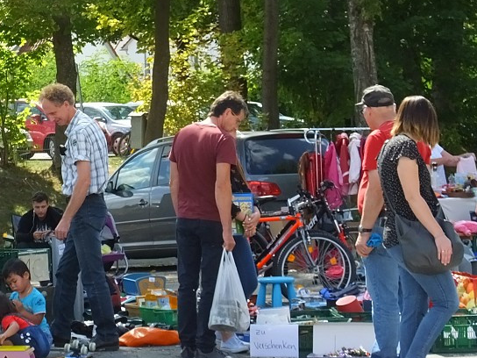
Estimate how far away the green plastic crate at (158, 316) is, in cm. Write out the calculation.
Edge pixels: (140, 315), (177, 319)
Physical size ≈ 32.2 cm
Size in the image = √((177 - 140)² + (319 - 315)²) = 37 px
Focal length ≈ 1300 px
Depth = focal length × physical size / size in the image = 1300 × 32.2 / 37 = 1131.4 cm
